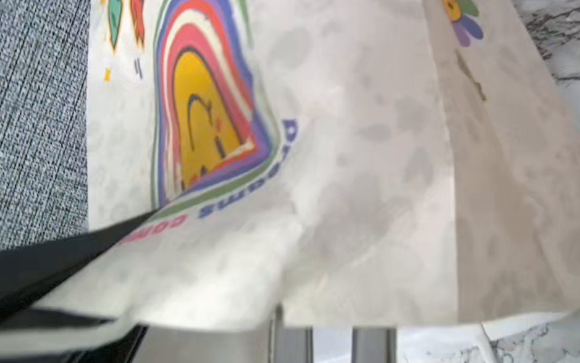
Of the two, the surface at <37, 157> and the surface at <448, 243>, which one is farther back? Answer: the surface at <37, 157>
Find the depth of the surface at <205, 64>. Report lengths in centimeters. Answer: 14.0 cm
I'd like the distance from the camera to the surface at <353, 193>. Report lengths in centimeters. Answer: 7.7 cm
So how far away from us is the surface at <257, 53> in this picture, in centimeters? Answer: 11.6 cm
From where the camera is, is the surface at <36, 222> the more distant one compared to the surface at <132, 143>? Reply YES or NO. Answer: YES
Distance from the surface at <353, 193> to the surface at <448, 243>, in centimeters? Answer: 1.9 cm
